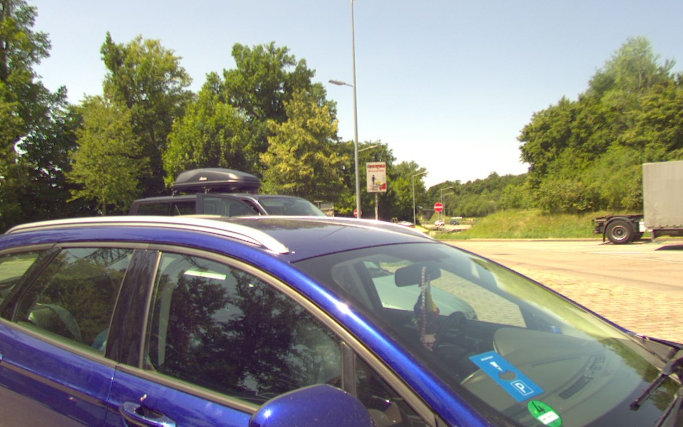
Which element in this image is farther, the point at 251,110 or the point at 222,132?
the point at 251,110

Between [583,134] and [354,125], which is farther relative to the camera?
[583,134]

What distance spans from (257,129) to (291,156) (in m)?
46.2

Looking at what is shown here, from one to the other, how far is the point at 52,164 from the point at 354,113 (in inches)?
847

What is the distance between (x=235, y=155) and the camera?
3441 centimetres

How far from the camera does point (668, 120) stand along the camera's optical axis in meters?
39.7

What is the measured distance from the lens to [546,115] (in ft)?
175

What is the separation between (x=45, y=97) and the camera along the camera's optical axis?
40.3 metres

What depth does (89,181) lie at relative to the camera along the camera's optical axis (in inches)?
1203

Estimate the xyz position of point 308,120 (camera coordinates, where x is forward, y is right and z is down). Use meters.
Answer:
(25.02, -1.54, -4.09)

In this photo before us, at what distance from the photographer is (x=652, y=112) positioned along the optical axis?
39199mm

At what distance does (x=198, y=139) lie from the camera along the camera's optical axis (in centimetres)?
3340

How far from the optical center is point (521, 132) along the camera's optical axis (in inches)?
2054

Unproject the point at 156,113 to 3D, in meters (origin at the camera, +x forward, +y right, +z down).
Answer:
(48.45, -16.80, -8.85)

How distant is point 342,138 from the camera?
24.6 metres

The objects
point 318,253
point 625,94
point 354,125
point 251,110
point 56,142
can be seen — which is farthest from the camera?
point 251,110

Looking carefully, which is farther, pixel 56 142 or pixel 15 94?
pixel 56 142

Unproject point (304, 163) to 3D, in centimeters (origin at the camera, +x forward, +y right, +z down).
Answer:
(2492, -171, -220)

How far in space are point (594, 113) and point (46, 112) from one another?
4561cm

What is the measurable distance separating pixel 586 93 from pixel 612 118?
12285 millimetres

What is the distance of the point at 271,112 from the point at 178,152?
3839 cm

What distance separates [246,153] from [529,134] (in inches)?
1103

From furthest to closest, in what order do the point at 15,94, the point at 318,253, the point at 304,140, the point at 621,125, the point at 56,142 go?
1. the point at 621,125
2. the point at 56,142
3. the point at 15,94
4. the point at 304,140
5. the point at 318,253
